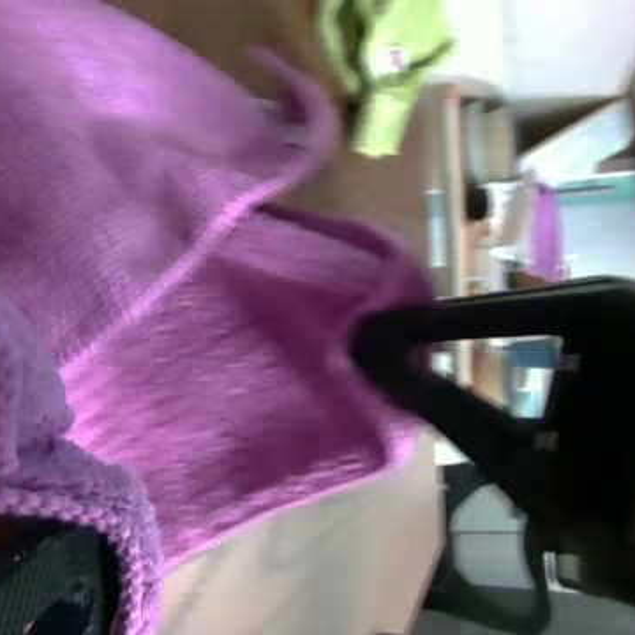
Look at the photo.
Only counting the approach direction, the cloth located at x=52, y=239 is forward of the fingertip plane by 5.9 cm.
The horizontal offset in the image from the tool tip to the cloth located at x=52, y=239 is 7.7 cm to the left.
